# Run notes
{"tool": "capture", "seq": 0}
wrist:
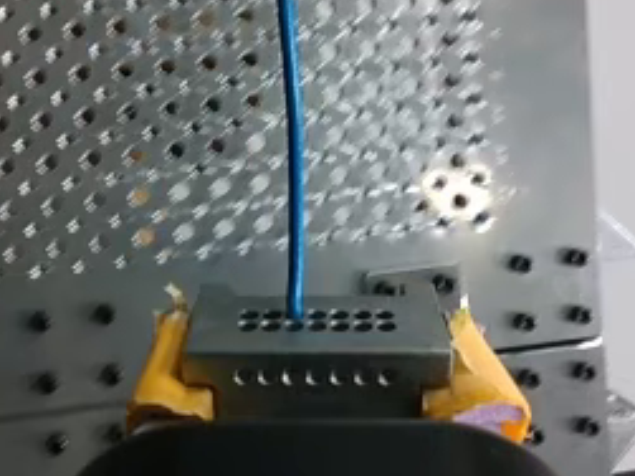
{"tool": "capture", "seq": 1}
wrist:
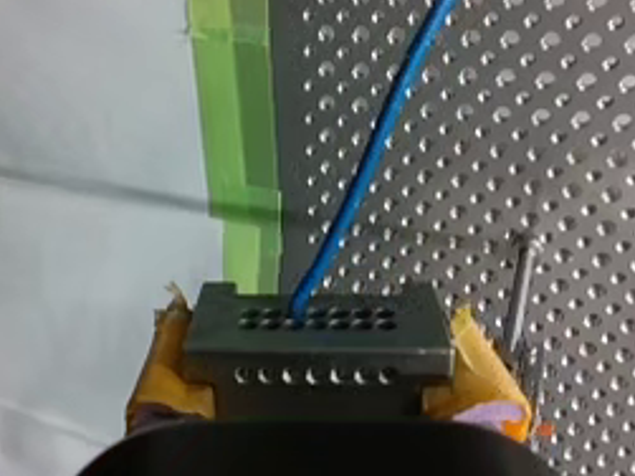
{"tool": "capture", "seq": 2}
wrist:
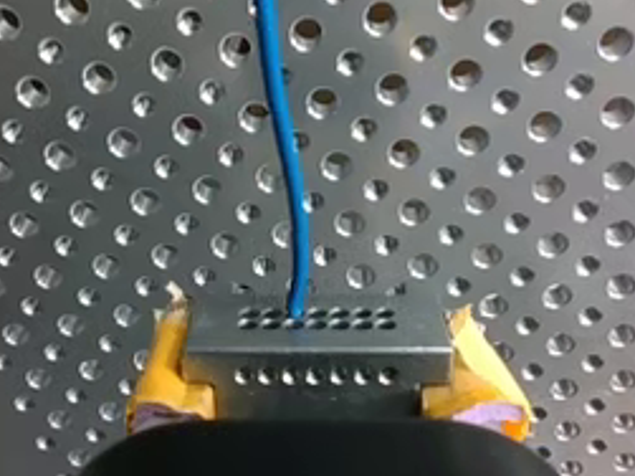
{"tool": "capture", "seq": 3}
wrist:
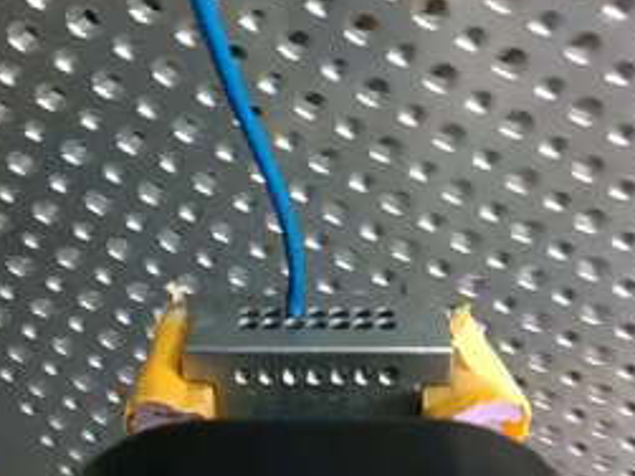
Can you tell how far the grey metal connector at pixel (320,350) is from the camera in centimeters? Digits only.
11.6
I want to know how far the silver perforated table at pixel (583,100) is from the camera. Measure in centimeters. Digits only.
22.9
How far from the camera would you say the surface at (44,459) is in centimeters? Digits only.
34.1
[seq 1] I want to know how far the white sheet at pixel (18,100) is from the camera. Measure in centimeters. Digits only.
51.8
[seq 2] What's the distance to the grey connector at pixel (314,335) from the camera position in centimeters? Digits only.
11.9
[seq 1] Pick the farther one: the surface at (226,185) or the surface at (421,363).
surface at (226,185)
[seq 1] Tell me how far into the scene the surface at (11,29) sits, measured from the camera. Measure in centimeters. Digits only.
49.5
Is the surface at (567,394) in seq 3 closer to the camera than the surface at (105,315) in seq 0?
yes
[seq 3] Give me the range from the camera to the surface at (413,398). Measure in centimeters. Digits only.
11.8
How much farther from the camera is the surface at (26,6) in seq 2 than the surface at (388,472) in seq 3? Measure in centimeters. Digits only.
12.5
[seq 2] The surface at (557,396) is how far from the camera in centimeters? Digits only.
27.2
